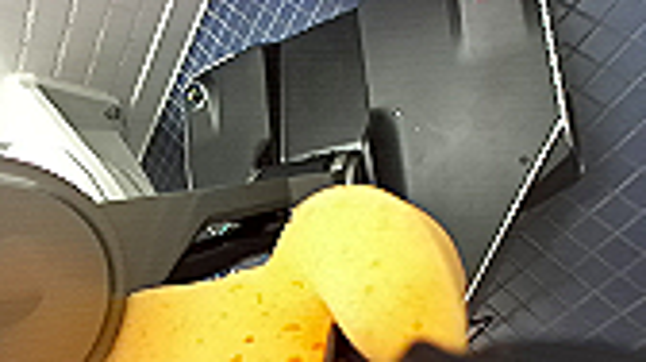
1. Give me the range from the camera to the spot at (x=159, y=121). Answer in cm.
Approx. 117.3 cm.
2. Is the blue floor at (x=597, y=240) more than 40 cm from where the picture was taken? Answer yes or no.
Yes.
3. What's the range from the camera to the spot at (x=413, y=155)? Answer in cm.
Approx. 46.1 cm.
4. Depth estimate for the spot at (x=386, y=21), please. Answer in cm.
Approx. 48.7 cm.
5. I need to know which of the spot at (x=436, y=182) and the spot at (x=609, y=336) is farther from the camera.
The spot at (x=609, y=336).
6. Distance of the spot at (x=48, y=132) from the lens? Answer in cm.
Approx. 77.4 cm.
